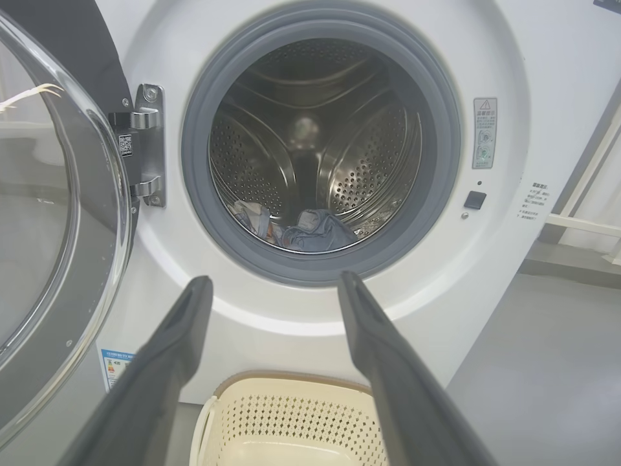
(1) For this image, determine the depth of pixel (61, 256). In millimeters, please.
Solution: 237 millimeters
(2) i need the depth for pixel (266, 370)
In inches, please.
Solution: 19.3 inches
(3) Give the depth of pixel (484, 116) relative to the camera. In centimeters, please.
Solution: 35.2 centimeters
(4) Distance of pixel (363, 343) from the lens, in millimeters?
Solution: 74 millimeters
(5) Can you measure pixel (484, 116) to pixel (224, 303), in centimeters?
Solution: 39.9 centimeters
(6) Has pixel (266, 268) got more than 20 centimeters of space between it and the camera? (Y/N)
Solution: Y
